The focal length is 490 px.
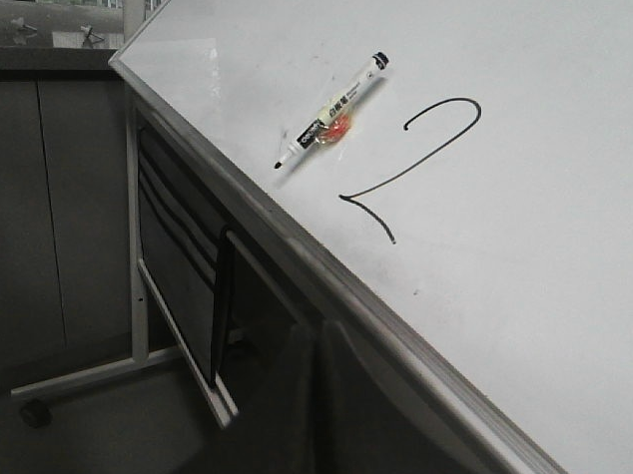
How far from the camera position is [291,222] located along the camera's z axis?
0.428 m

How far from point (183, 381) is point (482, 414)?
1.230m

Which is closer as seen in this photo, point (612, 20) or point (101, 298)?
point (612, 20)

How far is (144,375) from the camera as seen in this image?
1354 mm

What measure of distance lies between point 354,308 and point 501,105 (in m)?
0.185

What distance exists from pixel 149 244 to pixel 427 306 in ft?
2.545

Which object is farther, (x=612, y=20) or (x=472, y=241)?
(x=612, y=20)

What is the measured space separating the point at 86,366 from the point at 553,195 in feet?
4.165

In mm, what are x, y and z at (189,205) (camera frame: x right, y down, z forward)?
(-188, -47, 723)

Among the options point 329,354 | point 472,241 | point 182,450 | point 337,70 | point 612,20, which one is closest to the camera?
point 329,354

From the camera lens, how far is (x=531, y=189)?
321mm

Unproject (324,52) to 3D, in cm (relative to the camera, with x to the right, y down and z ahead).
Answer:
(0.9, -19.8, 52.5)

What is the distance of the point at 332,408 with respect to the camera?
0.095 meters

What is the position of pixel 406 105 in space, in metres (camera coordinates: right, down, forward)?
(0.077, -0.113, 0.419)

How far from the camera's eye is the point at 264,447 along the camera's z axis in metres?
0.080

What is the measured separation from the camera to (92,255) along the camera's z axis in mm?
1123

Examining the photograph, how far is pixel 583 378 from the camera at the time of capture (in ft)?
0.840

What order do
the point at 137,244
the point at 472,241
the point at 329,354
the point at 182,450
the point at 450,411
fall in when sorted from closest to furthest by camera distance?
the point at 329,354 < the point at 450,411 < the point at 472,241 < the point at 137,244 < the point at 182,450

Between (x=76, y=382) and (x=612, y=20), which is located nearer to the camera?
(x=612, y=20)

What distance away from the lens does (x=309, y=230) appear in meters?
0.412

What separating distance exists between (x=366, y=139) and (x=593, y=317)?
0.230 m

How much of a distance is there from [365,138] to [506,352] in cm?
22.0

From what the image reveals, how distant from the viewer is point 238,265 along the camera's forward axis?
642 mm
